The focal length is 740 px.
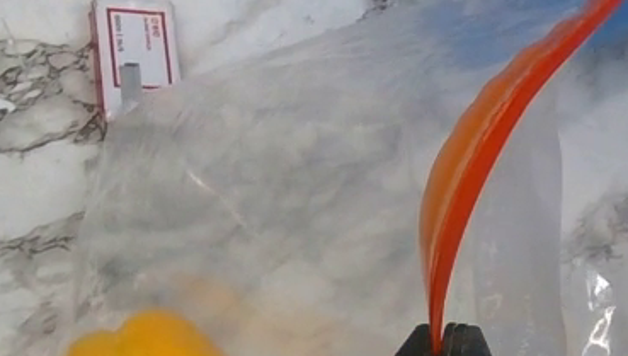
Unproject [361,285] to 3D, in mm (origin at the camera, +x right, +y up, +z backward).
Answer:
(26, -58, -398)

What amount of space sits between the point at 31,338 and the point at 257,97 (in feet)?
0.534

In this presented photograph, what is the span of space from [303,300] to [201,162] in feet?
0.286

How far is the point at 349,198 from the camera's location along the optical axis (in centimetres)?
41.3

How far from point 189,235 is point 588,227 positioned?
0.251 meters

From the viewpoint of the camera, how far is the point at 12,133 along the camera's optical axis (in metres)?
0.378

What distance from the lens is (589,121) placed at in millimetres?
496

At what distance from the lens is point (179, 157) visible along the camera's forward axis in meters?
0.397

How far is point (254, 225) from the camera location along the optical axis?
395 millimetres

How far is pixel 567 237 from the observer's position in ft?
1.488

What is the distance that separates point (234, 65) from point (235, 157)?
0.053m

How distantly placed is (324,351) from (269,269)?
0.165 feet

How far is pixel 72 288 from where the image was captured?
35.9cm

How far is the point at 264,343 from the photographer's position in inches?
14.72

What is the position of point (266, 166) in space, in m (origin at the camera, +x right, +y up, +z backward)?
(-0.023, 0.006, -0.408)

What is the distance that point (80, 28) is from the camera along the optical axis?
0.407 m

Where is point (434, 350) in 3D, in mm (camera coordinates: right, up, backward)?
(21, -30, -125)

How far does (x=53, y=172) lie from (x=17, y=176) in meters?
0.014
